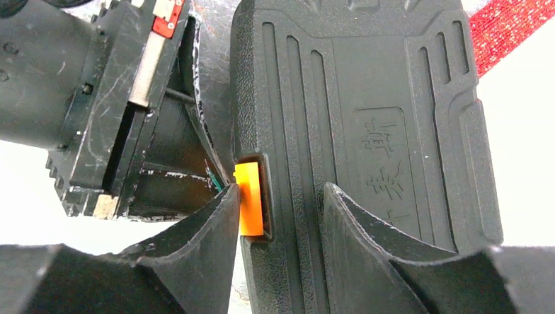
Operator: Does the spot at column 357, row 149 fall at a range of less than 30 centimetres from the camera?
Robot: yes
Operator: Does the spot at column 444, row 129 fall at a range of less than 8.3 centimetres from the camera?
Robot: no
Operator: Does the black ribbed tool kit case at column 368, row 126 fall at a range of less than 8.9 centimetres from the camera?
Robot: no
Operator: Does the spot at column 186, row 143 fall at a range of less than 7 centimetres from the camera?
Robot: no
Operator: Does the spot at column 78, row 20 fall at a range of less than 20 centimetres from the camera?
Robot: yes
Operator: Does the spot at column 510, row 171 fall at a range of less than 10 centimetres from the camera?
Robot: no
